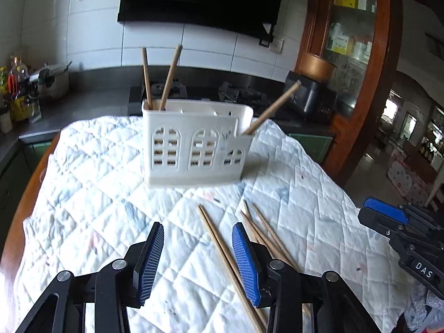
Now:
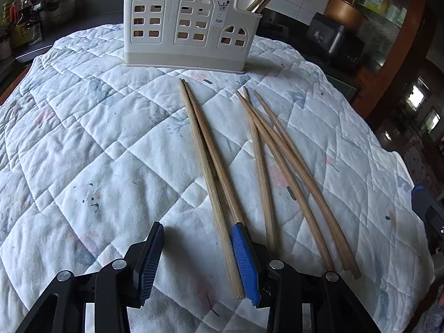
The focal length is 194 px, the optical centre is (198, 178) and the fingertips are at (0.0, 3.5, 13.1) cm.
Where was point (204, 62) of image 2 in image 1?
[210, 180]
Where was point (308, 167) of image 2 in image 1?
[294, 258]
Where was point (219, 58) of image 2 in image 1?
[222, 175]
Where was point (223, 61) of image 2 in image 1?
[225, 176]
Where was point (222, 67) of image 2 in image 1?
[224, 180]
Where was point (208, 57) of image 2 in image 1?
[214, 176]
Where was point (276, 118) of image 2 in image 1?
[269, 225]
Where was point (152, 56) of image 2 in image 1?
[170, 180]
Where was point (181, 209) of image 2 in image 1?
[223, 305]
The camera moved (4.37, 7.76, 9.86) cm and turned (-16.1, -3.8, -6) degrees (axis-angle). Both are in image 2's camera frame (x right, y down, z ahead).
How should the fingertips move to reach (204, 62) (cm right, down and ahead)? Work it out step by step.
Same point in image 1: (210, 180)
Lens distortion: too large to triangulate
Depth ≈ 24.7 cm
Right of the camera ≈ 0.9 cm
Down from the camera ≈ -16.9 cm
From the fingertips = (right, down, depth) − fingertips = (0.9, -16.9, 24.7) − (0.0, 3.5, 13.1) = (0.9, -20.4, 11.6) cm
Between the fingers? no
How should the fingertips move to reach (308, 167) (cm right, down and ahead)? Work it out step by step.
Same point in image 1: (294, 258)
Lens distortion: too large to triangulate
Depth ≈ 18.0 cm
Right of the camera ≈ 11.6 cm
Down from the camera ≈ -1.2 cm
From the fingertips = (right, down, depth) − fingertips = (11.6, -1.2, 18.0) − (0.0, 3.5, 13.1) = (11.6, -4.7, 4.9) cm
Between the fingers? no
